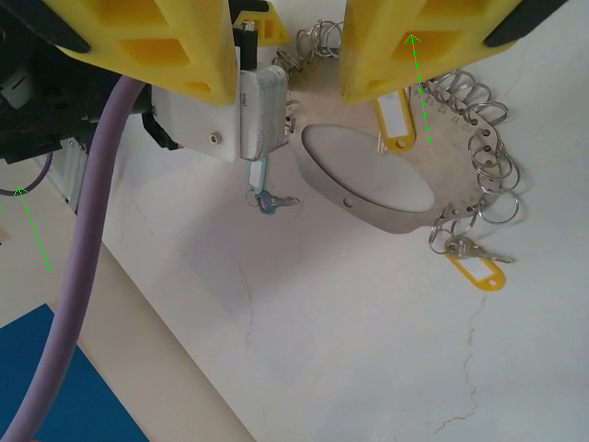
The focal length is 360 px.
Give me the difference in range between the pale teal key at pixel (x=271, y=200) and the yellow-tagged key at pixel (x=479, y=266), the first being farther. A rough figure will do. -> The pale teal key at pixel (x=271, y=200) sits 4 in further back.
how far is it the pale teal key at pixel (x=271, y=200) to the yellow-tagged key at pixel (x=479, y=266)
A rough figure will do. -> Approximately 7 in.
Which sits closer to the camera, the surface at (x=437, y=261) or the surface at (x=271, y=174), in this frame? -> Closer: the surface at (x=437, y=261)
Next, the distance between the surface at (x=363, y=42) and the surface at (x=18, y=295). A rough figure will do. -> Just about 28 in.
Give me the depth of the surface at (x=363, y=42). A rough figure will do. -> Roughly 3 in from the viewpoint.
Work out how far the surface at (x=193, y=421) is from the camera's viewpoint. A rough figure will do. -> Looks like 25 in.
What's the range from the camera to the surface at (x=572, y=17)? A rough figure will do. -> Maybe 7 in.
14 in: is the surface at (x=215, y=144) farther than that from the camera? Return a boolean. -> False
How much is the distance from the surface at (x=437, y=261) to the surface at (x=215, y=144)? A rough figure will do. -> Approximately 8 in.
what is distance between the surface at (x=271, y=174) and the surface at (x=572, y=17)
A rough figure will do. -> Close to 9 in.
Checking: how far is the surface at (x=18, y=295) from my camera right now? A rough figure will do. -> Its depth is about 23 in.
